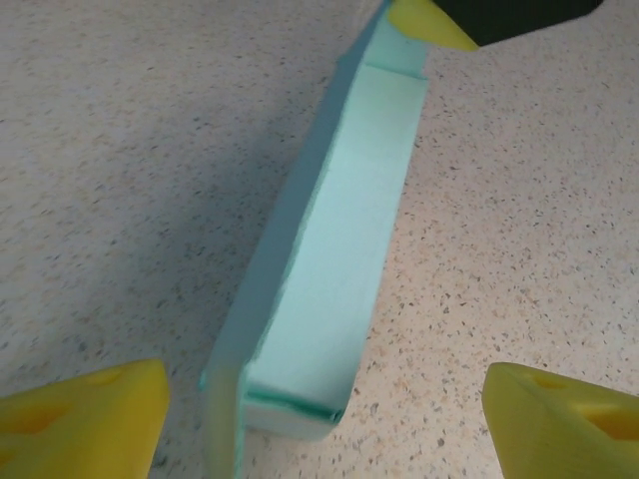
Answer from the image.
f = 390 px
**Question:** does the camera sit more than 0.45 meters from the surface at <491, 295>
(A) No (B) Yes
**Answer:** A

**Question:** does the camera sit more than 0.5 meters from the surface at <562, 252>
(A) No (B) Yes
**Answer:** A

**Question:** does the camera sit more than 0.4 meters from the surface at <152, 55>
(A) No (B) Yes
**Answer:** A

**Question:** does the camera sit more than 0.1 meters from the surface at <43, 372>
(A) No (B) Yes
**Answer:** B

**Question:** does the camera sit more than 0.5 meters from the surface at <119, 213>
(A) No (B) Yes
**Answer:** A

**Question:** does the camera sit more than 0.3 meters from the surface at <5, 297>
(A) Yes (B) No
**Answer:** B

